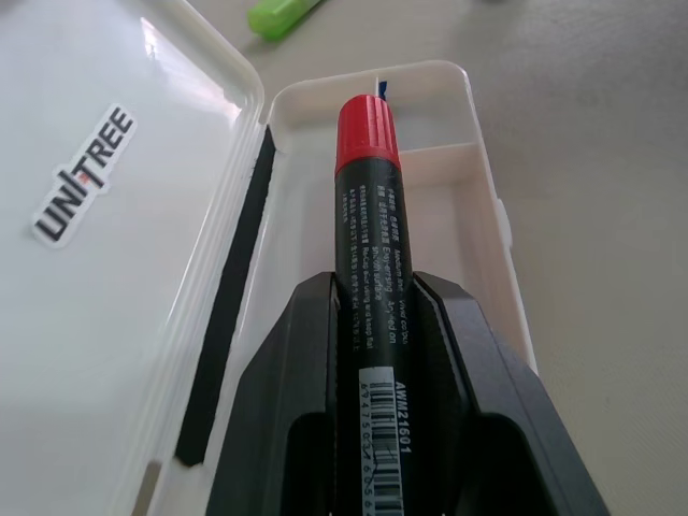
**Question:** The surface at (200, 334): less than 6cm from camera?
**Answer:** Nope.

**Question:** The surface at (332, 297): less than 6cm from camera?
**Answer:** Nope.

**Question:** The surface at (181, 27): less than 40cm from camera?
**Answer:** Yep.

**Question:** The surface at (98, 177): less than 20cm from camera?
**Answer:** Yep.

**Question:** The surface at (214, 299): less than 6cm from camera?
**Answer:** Nope.

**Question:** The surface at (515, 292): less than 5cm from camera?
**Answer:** Nope.

